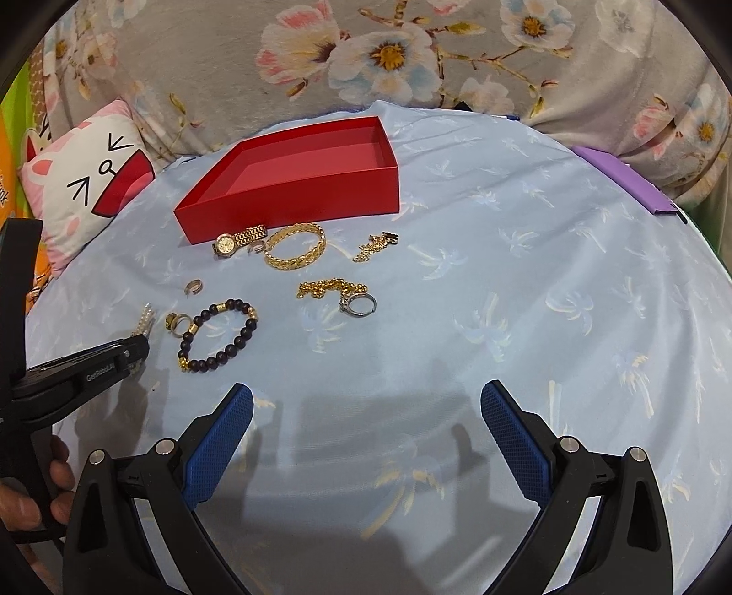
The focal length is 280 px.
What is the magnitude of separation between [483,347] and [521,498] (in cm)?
9.3

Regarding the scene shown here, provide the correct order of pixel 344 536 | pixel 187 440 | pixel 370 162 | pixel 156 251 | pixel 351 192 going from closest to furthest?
pixel 187 440 → pixel 344 536 → pixel 351 192 → pixel 156 251 → pixel 370 162

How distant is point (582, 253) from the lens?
20.8 cm

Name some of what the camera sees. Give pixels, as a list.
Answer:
- pearl bracelet [147,315]
- gold chain [325,285]

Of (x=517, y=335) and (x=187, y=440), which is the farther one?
(x=517, y=335)

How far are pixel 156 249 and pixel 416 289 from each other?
0.328 m

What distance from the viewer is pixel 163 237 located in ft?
1.007

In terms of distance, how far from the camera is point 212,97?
0.426 meters

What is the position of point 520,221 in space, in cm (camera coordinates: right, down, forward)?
(15.5, -8.7, 24.9)

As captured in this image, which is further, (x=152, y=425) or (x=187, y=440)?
(x=152, y=425)

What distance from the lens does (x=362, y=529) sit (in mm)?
102

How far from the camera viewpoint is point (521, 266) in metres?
0.205

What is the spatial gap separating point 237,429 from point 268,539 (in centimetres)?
6.7

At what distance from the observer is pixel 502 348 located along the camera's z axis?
0.159 meters

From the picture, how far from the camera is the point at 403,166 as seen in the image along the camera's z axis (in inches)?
13.42

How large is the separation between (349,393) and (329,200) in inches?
7.20

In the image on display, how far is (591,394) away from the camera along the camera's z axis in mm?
128

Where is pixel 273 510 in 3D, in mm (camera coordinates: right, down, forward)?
(-47, 101, 109)
